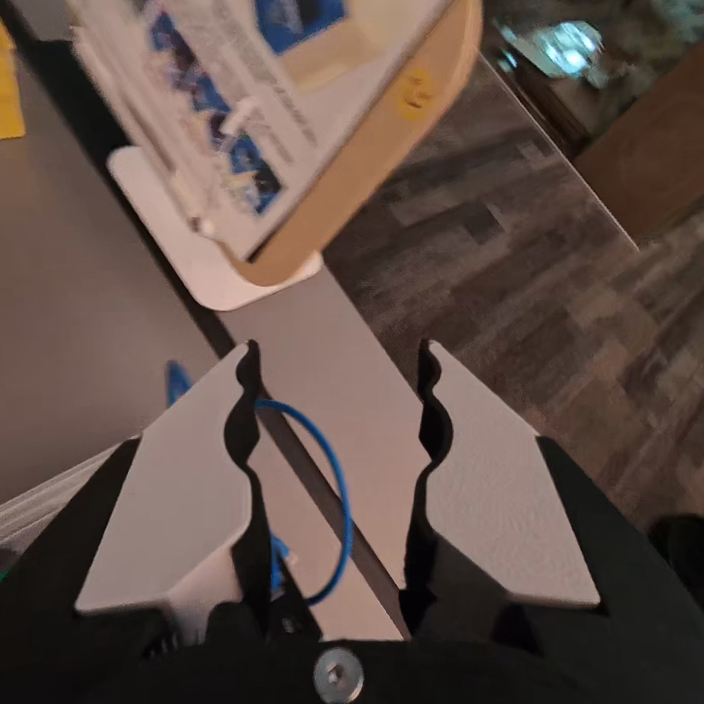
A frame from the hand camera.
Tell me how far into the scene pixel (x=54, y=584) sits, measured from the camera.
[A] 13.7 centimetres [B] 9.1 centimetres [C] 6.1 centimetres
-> C
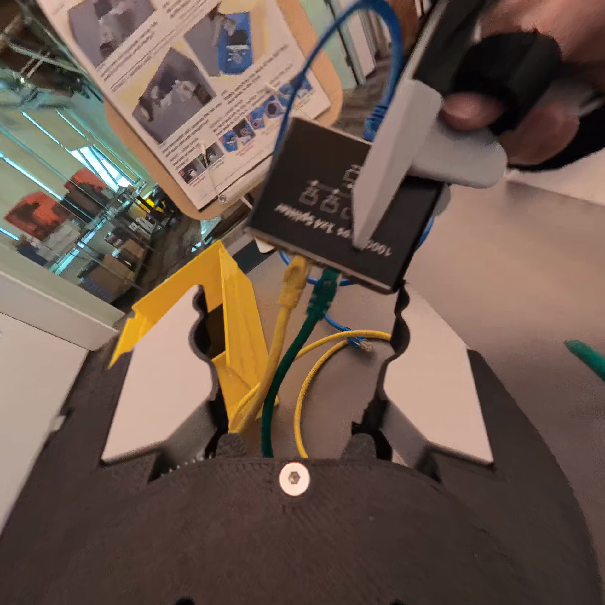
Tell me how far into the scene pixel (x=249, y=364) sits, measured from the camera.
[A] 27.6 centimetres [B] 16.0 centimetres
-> A
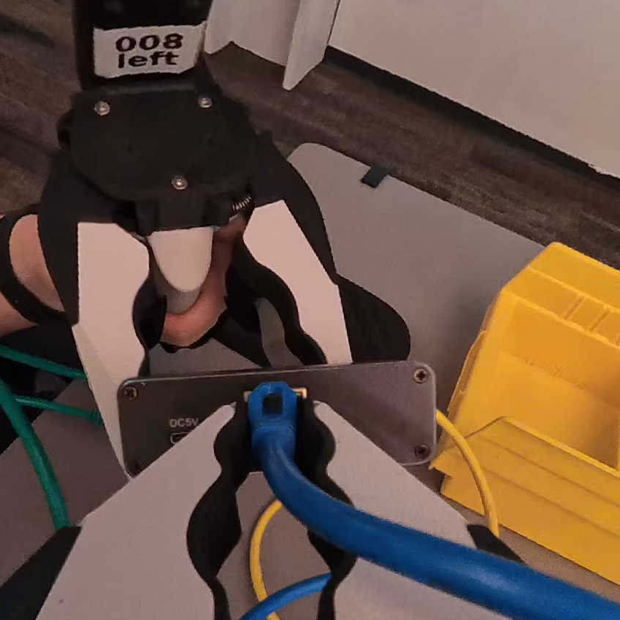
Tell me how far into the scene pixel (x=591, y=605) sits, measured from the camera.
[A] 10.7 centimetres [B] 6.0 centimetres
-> B
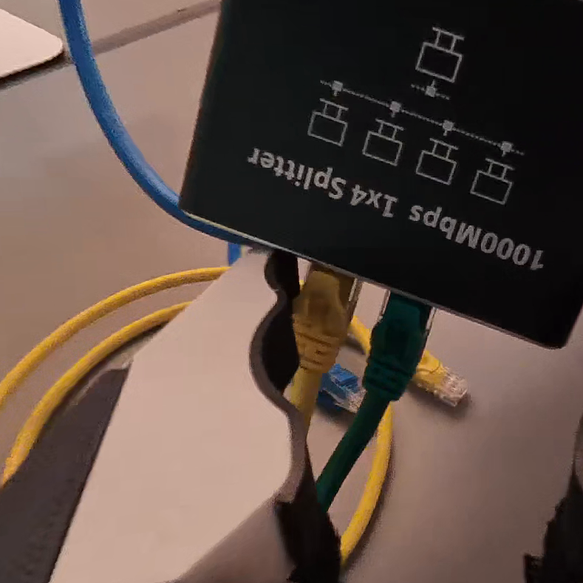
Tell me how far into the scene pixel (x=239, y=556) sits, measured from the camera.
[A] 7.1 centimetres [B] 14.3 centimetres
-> A
